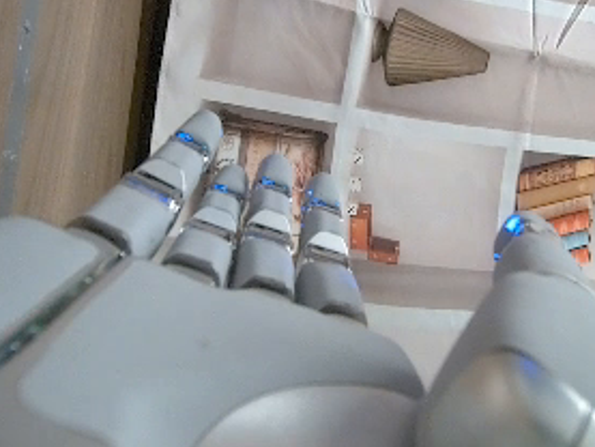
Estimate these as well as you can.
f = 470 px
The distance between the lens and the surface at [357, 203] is 50.9 cm.
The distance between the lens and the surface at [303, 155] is 49.9 cm.
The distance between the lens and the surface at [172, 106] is 47.4 cm.
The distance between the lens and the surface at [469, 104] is 50.8 cm.
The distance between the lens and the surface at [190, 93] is 47.6 cm.
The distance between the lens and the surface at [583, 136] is 52.0 cm.
